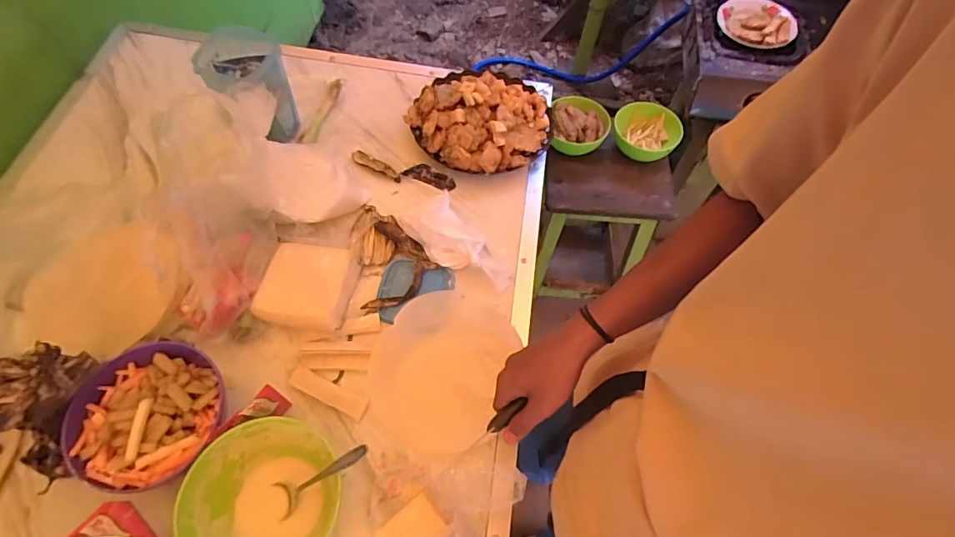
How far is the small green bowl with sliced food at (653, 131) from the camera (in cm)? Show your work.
Opposite edges: (612, 132), (684, 133)
True span: about 16.7 cm
Apparent span = sqrt((684 - 612)^2 + (133 - 132)^2) = 72 px
Focal length: about 480 px
Depth = focal length * true span / apparent span = 480 * 16.7 / 72 = 111.3 cm
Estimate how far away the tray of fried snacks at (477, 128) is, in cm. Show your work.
Opposite edges: (404, 120), (551, 120)
True span: about 23.7 cm
Apparent span = 551 - 404 = 147 px
Depth = focal length * true span / apparent span = 480 * 23.7 / 147 = 77.4 cm
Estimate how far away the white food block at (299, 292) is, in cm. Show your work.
Opposite edges: (266, 271), (349, 299)
True span: about 11.8 cm
Apparent span = sqrt((349 - 266)^2 + (299 - 271)^2) = 88 px
Depth = focal length * true span / apparent span = 480 * 11.8 / 88 = 64.4 cm
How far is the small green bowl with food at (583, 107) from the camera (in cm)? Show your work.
Opposite edges: (553, 125), (611, 125)
True span: about 13.6 cm
Apparent span = 611 - 553 = 58 px
Depth = focal length * true span / apparent span = 480 * 13.6 / 58 = 112.6 cm
